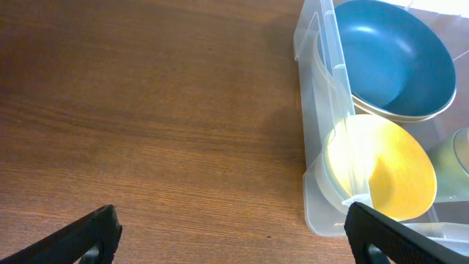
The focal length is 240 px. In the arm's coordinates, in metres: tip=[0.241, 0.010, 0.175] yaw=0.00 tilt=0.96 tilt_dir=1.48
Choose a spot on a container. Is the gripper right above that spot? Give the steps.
Container: at (321, 106)
Spot straight below the gripper: (210, 245)
Error right in the picture: about 0.120 m
Error up in the picture: about 0.148 m
Picture right, in the arm's axes = (cos(yaw), sin(yaw)) = (cos(0.00), sin(0.00)) = (1.000, 0.000)
Picture up, in the arm's axes = (-sin(yaw), cos(yaw)) = (0.000, 1.000)
Move = error right * picture right + error up * picture up = 0.120 * (1.000, 0.000) + 0.148 * (0.000, 1.000) = (0.120, 0.148) m
Goal = tip + move = (0.241, 0.010) + (0.120, 0.148) = (0.361, 0.158) m
Distance to move = sqrt(0.120^2 + 0.148^2) = 0.191 m
Lined up (within 0.02 m)? 0.191 >= 0.02, so no
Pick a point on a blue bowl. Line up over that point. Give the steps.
Blue bowl: at (401, 72)
Spot straight below the gripper: (210, 245)
Error right in the picture: about 0.291 m
Error up in the picture: about 0.255 m
Picture right, in the arm's axes = (cos(yaw), sin(yaw)) = (cos(0.00), sin(0.00)) = (1.000, 0.000)
Picture up, in the arm's axes = (-sin(yaw), cos(yaw)) = (0.000, 1.000)
Move = error right * picture right + error up * picture up = 0.291 * (1.000, 0.000) + 0.255 * (0.000, 1.000) = (0.291, 0.255) m
Goal = tip + move = (0.241, 0.010) + (0.291, 0.255) = (0.532, 0.265) m
Distance to move = sqrt(0.291^2 + 0.255^2) = 0.387 m
Already lined up (within 0.02 m)? 0.387 >= 0.02, so no
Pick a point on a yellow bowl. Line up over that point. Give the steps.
Yellow bowl: at (391, 160)
Spot straight below the gripper: (210, 245)
Error right in the picture: about 0.217 m
Error up in the picture: about 0.096 m
Picture right, in the arm's axes = (cos(yaw), sin(yaw)) = (cos(0.00), sin(0.00)) = (1.000, 0.000)
Picture up, in the arm's axes = (-sin(yaw), cos(yaw)) = (0.000, 1.000)
Move = error right * picture right + error up * picture up = 0.217 * (1.000, 0.000) + 0.096 * (0.000, 1.000) = (0.217, 0.096) m
Goal = tip + move = (0.241, 0.010) + (0.217, 0.096) = (0.458, 0.106) m
Distance to move = sqrt(0.217^2 + 0.096^2) = 0.237 m
Already lined up (within 0.02 m)? 0.237 >= 0.02, so no
